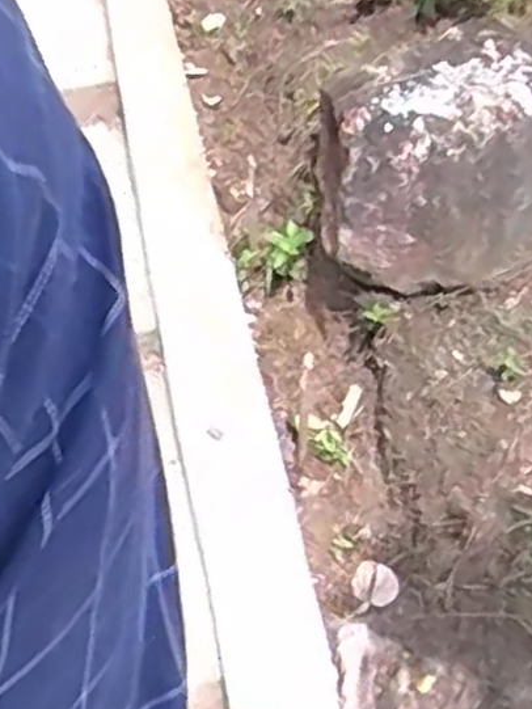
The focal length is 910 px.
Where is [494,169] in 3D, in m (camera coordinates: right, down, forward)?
(0.322, -0.260, 1.270)

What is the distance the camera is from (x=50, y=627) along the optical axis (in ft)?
0.56

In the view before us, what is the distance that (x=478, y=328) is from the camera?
132.9cm

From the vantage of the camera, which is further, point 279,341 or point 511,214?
point 279,341

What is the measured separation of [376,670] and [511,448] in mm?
341

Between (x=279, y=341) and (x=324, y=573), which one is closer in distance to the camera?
(x=324, y=573)

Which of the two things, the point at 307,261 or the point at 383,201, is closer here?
the point at 383,201

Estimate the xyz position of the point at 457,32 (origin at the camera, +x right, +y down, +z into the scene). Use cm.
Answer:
(30.2, -50.7, 141.2)

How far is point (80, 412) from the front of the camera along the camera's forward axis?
157mm

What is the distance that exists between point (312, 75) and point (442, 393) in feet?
2.46

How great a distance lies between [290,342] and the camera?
158.1cm

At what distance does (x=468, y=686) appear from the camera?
1.16 meters

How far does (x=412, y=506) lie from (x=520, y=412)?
0.686 ft

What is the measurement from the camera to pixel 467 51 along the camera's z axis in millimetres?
1375

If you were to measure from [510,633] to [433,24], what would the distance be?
113.6 centimetres

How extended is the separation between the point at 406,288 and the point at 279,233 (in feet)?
1.10

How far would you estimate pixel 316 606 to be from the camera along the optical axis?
124.1cm

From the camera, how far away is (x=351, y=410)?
56.62 inches

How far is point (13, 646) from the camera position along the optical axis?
0.17 meters

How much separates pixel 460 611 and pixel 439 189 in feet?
1.87

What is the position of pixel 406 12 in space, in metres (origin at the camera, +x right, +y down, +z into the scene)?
(0.276, -0.670, 1.755)
